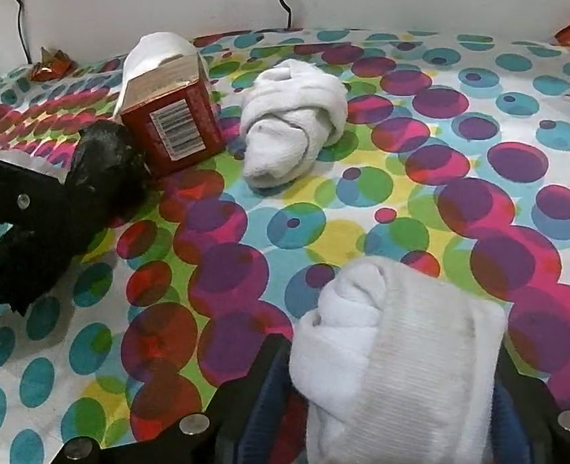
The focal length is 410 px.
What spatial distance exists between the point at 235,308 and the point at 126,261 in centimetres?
6.6

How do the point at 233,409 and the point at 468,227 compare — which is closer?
the point at 233,409

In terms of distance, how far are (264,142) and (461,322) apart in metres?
0.117

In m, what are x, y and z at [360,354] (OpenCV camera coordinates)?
(0.015, 0.026, 0.083)

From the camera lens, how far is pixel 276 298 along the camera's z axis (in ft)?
0.483

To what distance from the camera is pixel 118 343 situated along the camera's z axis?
153mm

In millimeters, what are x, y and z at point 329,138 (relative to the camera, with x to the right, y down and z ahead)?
(20, -43, 187)

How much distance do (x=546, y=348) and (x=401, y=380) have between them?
63 millimetres

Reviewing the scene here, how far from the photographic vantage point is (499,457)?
73 mm

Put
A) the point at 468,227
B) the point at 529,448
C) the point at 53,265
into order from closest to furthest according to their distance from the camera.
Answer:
1. the point at 529,448
2. the point at 468,227
3. the point at 53,265

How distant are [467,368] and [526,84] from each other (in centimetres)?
18.9

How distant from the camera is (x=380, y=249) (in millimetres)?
148

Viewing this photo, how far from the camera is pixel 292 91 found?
0.582 feet

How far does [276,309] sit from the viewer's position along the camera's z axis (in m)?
0.144

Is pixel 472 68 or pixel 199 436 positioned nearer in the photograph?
pixel 199 436

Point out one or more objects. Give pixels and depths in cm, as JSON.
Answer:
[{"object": "rolled white sock", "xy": [400, 380], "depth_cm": 7.8}]

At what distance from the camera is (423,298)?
8.7cm

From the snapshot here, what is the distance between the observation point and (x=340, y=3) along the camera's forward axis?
274mm
